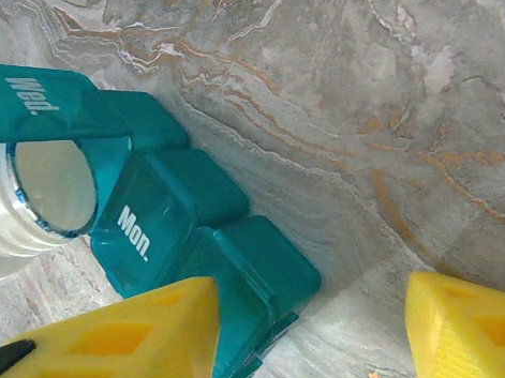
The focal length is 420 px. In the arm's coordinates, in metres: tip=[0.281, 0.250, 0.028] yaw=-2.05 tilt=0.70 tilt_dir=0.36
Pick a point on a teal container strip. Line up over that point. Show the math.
Teal container strip: at (195, 247)
Where the gripper would land: (341, 276)
Offset right in the picture ≈ -0.027 m
Offset up in the picture ≈ 0.009 m
Picture right, in the arm's axes = (cos(yaw), sin(yaw)) = (cos(-2.05), sin(-2.05)) = (-0.461, -0.887)
Picture up, in the arm's axes = (-sin(yaw), cos(yaw)) = (0.887, -0.461)
Move = offset right · picture right + offset up · picture up = -0.027 · (-0.461, -0.887) + 0.009 · (0.887, -0.461) = (0.020, 0.020) m
Target = tip + move = (0.281, 0.250) + (0.020, 0.020) = (0.301, 0.270) m
Distance to move = √(0.020² + 0.020²) = 0.028 m
Lined up before the move (within 0.02 m)? 0.028 ≥ 0.02, so no
